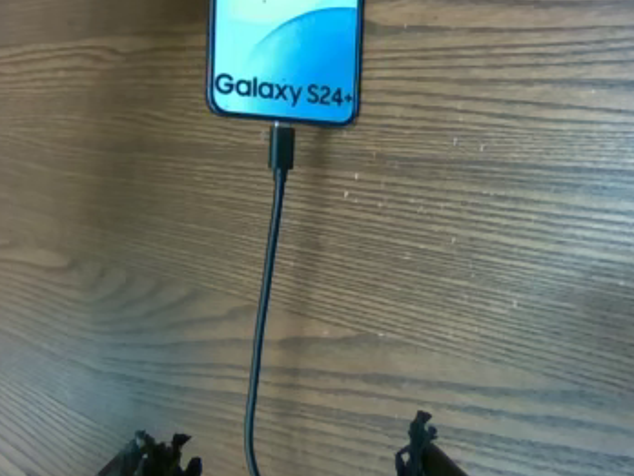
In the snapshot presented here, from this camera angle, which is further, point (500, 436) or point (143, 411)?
point (143, 411)

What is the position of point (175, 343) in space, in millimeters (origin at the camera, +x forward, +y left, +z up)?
(385, 93, -70)

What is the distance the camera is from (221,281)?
0.36 meters

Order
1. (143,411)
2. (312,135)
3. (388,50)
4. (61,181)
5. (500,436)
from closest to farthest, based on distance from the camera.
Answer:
(500,436), (388,50), (312,135), (143,411), (61,181)

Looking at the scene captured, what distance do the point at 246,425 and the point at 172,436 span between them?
2.87 inches

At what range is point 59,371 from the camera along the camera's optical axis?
0.46 metres

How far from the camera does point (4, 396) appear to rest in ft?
1.70

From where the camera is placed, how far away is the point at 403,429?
0.29 m

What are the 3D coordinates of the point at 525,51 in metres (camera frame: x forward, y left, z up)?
(0.254, -0.088, 0.078)

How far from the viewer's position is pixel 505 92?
0.851 ft

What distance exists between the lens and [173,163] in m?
0.38

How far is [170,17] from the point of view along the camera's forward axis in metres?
0.38

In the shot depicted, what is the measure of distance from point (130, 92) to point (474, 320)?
274 millimetres

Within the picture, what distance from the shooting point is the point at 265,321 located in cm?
33.9

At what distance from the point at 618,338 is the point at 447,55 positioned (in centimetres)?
14.2

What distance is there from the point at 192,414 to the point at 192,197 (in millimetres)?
140

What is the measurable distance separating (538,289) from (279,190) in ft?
0.45

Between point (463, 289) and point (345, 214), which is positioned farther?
point (345, 214)

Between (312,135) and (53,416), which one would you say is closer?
(312,135)

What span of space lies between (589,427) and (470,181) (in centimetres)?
11.5

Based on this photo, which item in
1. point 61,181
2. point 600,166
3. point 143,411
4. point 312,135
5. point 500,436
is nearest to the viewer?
point 600,166

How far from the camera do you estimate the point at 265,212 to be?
0.34 meters

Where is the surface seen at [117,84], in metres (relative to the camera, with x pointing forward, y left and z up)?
(0.407, 0.139, 0.106)
